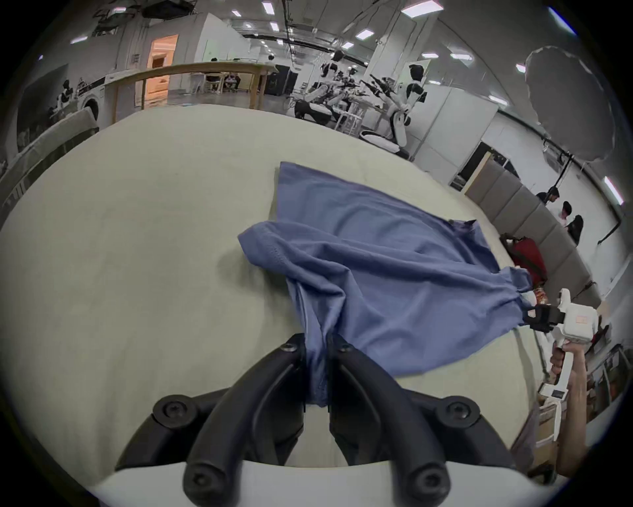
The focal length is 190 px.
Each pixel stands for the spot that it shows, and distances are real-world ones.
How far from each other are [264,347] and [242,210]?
0.489 ft

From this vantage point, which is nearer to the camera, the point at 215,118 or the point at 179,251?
the point at 179,251

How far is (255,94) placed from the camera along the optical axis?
3.638 ft

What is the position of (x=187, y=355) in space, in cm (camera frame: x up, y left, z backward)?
(-6.8, 8.6, -9.4)

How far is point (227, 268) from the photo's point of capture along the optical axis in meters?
0.147

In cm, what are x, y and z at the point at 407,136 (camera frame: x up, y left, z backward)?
(229.8, -177.9, -291.0)

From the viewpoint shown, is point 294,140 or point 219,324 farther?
point 294,140

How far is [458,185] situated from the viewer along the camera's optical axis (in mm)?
2965

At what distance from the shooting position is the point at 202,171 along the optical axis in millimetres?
228

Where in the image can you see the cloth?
(393, 267)

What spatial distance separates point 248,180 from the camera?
0.798 ft

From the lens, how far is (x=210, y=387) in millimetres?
86

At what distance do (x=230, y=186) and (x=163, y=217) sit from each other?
0.323 ft

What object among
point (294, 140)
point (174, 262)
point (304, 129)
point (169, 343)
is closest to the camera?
point (169, 343)

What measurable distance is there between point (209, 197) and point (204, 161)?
0.114 metres

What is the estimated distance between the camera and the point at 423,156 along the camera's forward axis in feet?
8.525

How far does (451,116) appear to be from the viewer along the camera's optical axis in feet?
6.266

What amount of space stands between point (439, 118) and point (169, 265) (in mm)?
3728
